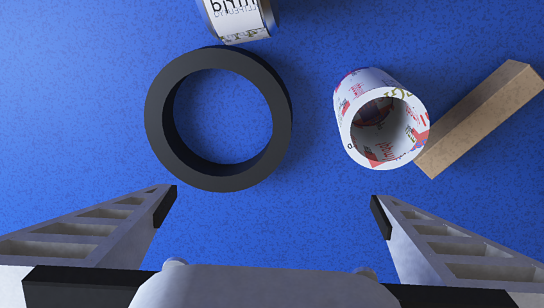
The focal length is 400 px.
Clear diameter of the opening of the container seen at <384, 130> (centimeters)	3.6 centimeters
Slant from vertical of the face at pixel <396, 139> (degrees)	0°
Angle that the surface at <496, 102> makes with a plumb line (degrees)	90°
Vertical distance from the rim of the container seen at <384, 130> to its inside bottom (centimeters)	7.1 centimeters
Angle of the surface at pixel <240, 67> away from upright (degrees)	90°
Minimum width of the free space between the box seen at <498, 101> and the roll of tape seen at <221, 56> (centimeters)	8.3 centimeters
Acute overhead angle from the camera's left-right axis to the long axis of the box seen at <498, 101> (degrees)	47°
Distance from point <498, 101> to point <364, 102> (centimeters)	10.0 centimeters
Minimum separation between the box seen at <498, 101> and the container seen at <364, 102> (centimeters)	2.5 centimeters
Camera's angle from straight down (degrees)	21°
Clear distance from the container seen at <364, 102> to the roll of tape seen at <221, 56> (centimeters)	2.9 centimeters
